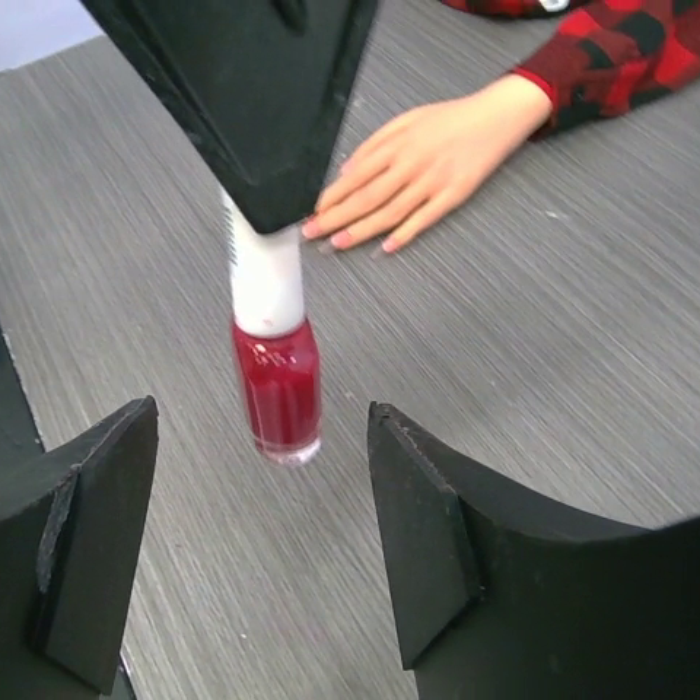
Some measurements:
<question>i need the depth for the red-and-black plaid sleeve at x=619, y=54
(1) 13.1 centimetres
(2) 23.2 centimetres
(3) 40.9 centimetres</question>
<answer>(3)</answer>
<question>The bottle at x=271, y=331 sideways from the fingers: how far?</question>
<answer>Right 0.3 centimetres.</answer>
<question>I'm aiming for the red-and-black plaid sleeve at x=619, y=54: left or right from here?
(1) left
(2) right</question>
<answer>(2)</answer>
